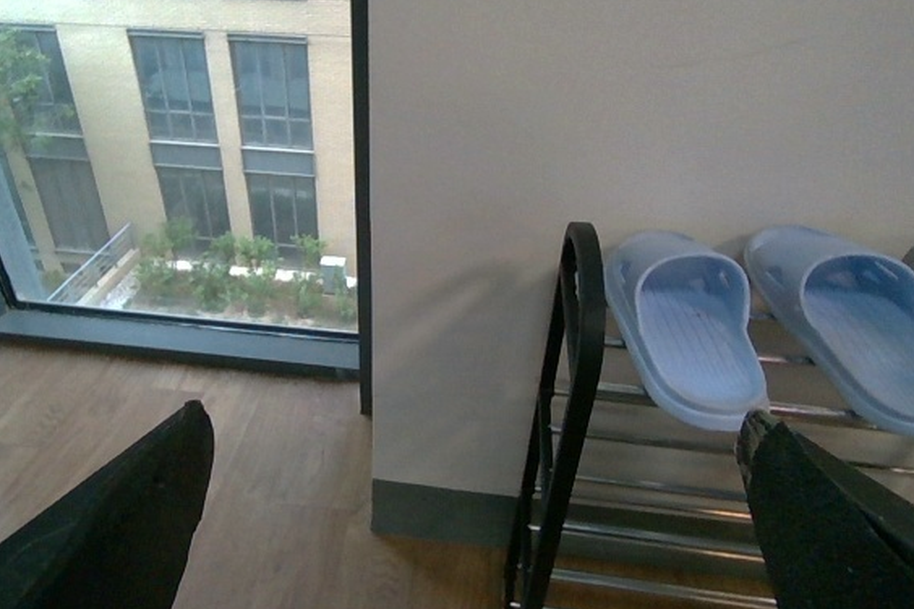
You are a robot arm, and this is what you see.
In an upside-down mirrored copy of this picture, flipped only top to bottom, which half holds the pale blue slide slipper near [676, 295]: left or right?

right

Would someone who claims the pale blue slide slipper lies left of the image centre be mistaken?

yes

